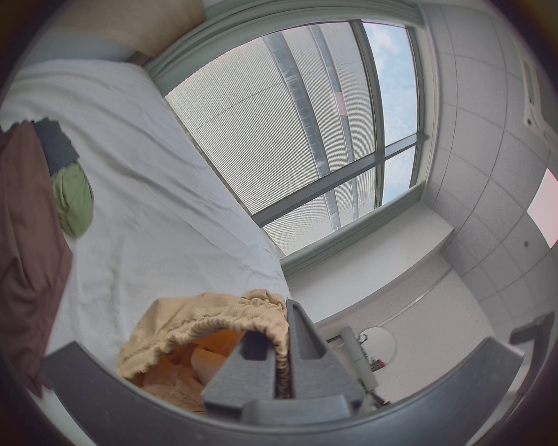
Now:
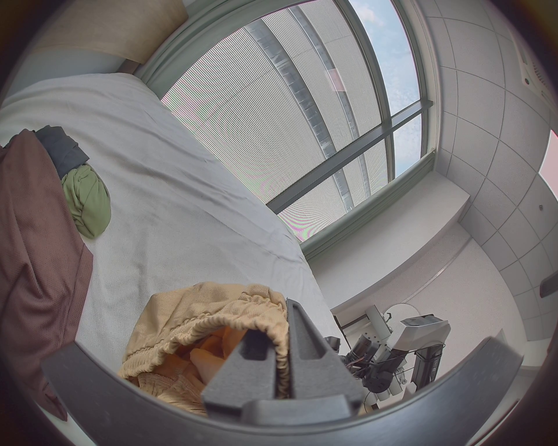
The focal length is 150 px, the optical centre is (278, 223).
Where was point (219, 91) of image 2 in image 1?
[221, 99]
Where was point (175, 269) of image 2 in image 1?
[145, 276]
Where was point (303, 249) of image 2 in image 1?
[282, 265]
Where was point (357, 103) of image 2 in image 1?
[354, 130]
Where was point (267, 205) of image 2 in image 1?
[252, 217]
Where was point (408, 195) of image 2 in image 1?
[393, 223]
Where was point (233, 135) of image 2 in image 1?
[228, 144]
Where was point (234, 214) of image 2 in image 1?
[214, 225]
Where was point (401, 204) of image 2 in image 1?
[384, 231]
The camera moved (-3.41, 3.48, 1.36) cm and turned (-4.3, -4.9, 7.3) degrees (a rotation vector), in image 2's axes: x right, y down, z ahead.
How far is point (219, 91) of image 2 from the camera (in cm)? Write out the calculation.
Match in image 1: (221, 99)
Lens distortion: too large to triangulate
Depth ≈ 78.5 cm
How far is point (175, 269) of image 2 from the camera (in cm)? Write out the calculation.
Match in image 1: (145, 276)
Lens distortion: too large to triangulate
Depth ≈ 27.5 cm
